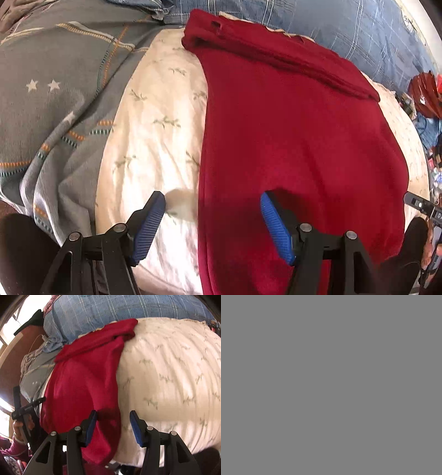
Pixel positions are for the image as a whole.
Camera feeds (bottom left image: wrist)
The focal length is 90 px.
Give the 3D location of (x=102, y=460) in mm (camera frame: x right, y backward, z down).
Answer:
(-15, -99, 111)

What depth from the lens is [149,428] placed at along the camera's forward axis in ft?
0.237

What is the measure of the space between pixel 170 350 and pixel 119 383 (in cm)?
12.4

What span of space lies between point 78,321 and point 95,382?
48.7 cm

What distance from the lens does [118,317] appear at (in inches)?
12.15

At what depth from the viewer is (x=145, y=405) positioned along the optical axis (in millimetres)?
115

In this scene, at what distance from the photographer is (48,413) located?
200 mm

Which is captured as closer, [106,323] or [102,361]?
[102,361]

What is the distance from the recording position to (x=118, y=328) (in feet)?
0.737

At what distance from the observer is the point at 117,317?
309mm

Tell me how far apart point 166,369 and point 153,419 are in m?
0.083

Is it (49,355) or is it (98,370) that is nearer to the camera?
(98,370)

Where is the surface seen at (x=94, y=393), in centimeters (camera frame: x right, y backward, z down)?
(-2.9, -14.0, 0.5)

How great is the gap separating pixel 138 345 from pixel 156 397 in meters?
0.124

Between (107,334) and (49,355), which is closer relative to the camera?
(107,334)

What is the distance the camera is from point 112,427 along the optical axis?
0.117 meters

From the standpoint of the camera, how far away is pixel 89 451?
0.116 meters
